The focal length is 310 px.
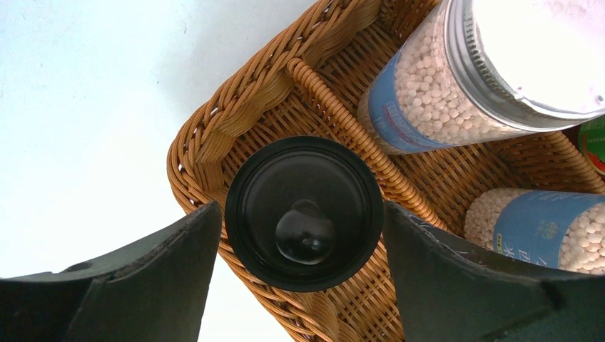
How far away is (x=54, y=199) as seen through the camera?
0.795 feet

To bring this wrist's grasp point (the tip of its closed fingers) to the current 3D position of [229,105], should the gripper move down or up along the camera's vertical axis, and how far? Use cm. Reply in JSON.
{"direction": "up", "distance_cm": 5.7}

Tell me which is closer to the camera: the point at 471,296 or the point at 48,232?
the point at 471,296

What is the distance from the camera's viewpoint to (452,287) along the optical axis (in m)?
0.079

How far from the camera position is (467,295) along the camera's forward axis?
72mm

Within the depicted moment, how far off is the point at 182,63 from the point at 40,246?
18.5cm

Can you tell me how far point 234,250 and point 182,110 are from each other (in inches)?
6.23

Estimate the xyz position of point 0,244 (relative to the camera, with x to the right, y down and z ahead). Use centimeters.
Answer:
(-24.3, 5.7, 24.3)

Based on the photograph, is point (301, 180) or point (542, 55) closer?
point (542, 55)

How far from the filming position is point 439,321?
87 mm

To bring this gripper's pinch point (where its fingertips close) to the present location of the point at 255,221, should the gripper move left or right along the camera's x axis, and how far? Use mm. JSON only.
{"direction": "left", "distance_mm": 18}

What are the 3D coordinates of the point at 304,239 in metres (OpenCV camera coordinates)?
(0.000, 0.023, 0.105)

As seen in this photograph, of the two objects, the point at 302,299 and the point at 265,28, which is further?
the point at 265,28

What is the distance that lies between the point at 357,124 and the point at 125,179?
18.8cm

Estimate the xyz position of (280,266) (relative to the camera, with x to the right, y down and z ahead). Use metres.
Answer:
(-0.009, 0.037, 0.121)

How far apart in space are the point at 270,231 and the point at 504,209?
0.499ft

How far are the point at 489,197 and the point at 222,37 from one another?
0.231 metres

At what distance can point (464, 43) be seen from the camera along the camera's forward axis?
0.086 metres

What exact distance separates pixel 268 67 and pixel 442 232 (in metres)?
0.132

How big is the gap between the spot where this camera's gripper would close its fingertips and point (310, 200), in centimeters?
3.1

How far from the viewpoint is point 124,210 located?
0.791 ft

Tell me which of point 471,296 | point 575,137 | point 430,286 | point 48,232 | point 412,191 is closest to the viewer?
point 471,296

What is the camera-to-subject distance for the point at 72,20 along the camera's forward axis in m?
0.242

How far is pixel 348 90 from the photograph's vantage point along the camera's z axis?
0.230 meters

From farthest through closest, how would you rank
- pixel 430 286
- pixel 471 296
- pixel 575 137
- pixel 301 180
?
pixel 575 137 → pixel 301 180 → pixel 430 286 → pixel 471 296

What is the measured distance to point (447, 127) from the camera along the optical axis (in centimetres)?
12.3

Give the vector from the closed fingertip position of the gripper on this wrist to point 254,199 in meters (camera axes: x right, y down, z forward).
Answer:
(-0.018, -0.007, -0.028)
